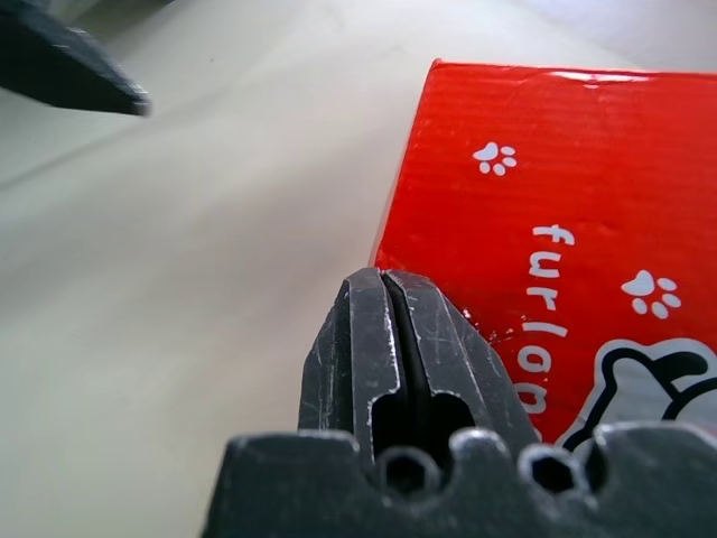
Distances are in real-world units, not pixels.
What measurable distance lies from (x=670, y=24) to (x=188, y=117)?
9.37 inches

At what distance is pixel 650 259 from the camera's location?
10.1 cm

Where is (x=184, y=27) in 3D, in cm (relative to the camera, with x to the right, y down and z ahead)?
(-9.6, -13.7, 24.9)

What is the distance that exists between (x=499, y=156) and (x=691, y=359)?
0.213 feet

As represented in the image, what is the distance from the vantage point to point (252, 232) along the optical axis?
0.612 feet

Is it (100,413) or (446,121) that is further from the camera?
(100,413)

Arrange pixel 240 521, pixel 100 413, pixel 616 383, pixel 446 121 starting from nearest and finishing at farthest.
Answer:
pixel 240 521 → pixel 616 383 → pixel 446 121 → pixel 100 413

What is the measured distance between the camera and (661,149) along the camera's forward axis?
11.0cm

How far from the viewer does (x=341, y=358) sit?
67 millimetres

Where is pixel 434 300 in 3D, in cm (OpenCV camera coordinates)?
(1.5, 0.6, 8.3)

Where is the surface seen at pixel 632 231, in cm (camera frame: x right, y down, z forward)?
(6.6, -0.9, 10.4)

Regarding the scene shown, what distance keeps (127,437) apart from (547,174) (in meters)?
0.163

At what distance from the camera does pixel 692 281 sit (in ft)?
0.317

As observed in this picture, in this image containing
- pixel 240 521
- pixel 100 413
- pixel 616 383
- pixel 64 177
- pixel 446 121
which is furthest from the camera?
pixel 64 177

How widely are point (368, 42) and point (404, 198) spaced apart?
0.144 m

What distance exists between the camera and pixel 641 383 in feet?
0.303

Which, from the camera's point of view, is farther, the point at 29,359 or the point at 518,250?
the point at 29,359

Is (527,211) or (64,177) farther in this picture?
(64,177)

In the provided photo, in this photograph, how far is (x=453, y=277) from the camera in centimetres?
11.0

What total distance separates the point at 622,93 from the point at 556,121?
0.75 inches

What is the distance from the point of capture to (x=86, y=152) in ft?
0.713

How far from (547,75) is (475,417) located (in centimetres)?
10.8

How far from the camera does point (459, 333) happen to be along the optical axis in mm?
74
